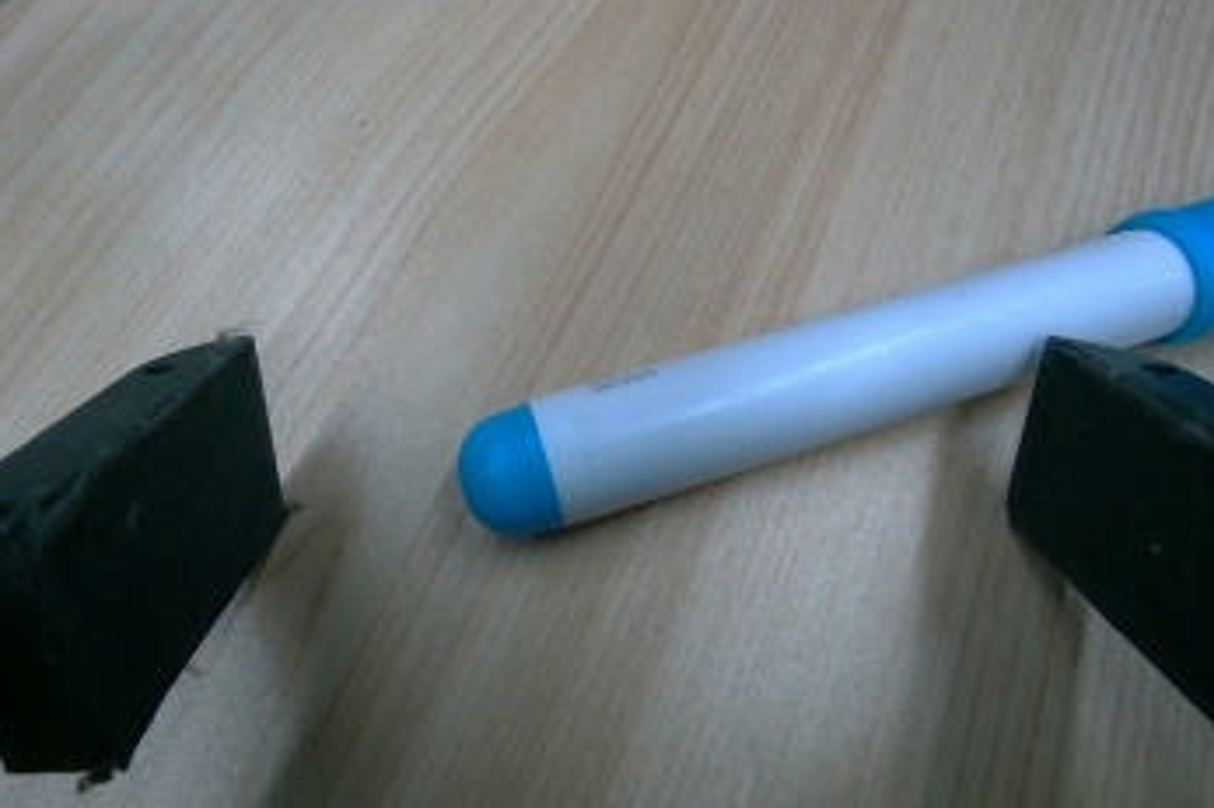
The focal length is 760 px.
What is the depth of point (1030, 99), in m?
0.12
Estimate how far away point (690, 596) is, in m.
0.09
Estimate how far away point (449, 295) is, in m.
0.11
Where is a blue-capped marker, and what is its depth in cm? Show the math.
Pixel: (617, 442)
Edges: (887, 302), (919, 409)
Size in pixels = sqrt((919 - 887)^2 + (409 - 302)^2) = 112 px
True size: about 1.3 cm
Depth = focal length * true size / size in pixels = 760 * 1.3 / 112 = 8.8 cm
